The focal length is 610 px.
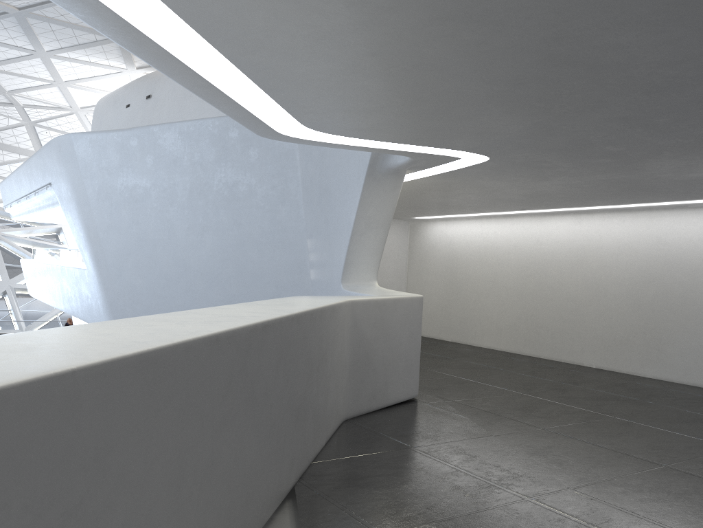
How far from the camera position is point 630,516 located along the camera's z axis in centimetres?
551

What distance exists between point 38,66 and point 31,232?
12254 mm

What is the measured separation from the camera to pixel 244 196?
15084 millimetres

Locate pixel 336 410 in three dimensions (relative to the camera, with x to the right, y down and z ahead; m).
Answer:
(-0.20, 1.87, 7.79)

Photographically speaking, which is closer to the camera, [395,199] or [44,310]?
[395,199]

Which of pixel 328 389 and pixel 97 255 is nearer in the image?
pixel 328 389

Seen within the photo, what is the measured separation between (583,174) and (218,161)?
29.9 ft

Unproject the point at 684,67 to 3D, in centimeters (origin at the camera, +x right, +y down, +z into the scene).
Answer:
(274, -162, 502)

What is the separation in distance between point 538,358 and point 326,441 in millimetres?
10233

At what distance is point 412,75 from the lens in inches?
209

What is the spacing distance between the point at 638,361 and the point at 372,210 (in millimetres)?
7564

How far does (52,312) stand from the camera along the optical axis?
4138cm

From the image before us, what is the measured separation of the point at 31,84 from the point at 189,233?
30.9 m

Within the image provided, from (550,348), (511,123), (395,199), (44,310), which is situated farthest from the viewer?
(44,310)

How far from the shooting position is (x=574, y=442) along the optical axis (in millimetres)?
7938

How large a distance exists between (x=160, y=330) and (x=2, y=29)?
119ft

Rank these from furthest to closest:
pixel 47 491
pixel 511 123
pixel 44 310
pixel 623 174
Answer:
1. pixel 44 310
2. pixel 623 174
3. pixel 511 123
4. pixel 47 491

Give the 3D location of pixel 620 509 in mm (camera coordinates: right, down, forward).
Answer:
(2502, 2284, 5667)

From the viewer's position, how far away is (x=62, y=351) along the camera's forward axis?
8.75 ft

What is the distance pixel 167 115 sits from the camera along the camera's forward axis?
28.0 m

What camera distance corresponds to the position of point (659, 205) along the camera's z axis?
43.6ft

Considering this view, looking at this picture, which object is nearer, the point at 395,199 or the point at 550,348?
the point at 395,199

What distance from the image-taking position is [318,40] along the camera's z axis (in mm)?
4513
